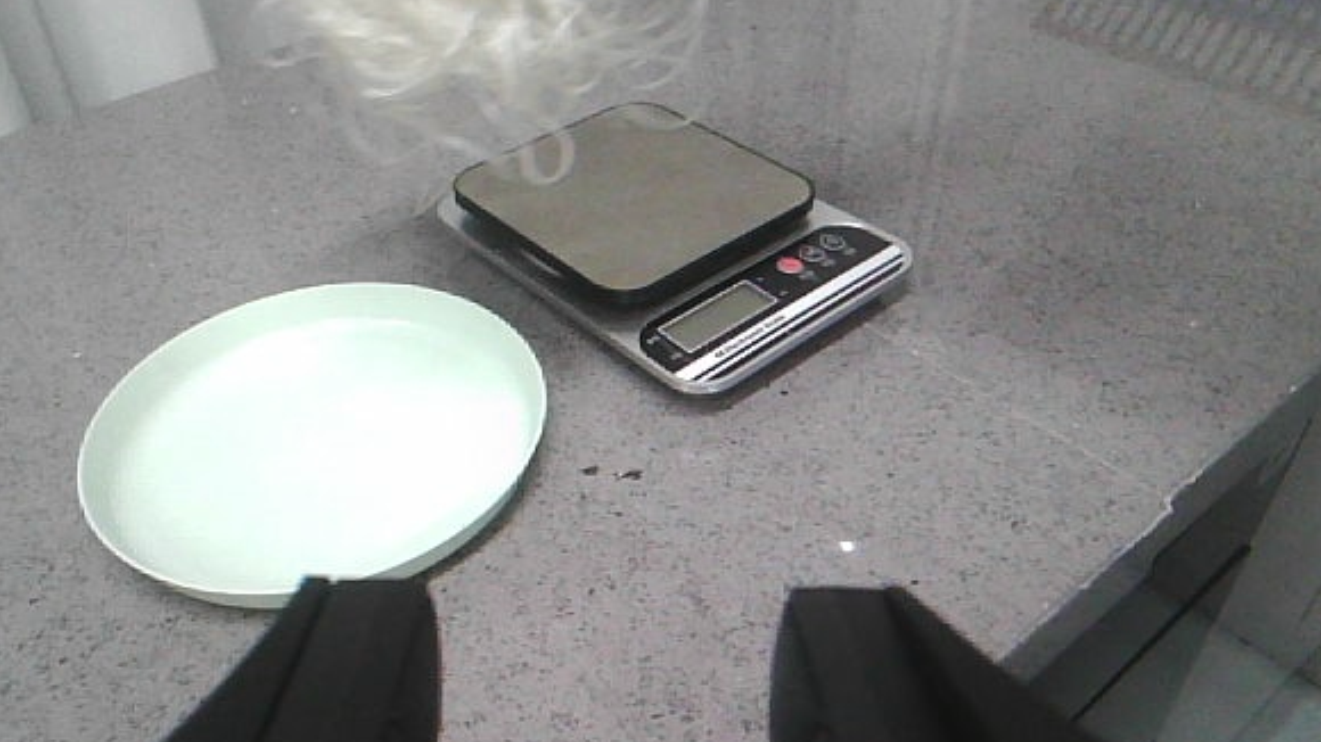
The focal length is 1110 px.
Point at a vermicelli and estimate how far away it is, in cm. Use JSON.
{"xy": [486, 5], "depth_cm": 37.6}
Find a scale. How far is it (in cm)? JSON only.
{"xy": [668, 233], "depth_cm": 51.0}
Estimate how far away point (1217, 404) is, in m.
0.461
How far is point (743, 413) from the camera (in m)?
0.469
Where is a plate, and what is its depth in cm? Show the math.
Pixel: (317, 438)
Edge pixels: (77, 499), (544, 387)
Apparent size = sqrt((544 - 77)^2 + (499 - 387)^2) = 480 px
Actual size ≈ 17.9 cm
Distance from the camera = focal length * actual size / apparent size = 1110 * 17.9 / 480 = 41.4 cm
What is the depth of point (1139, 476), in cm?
43.2
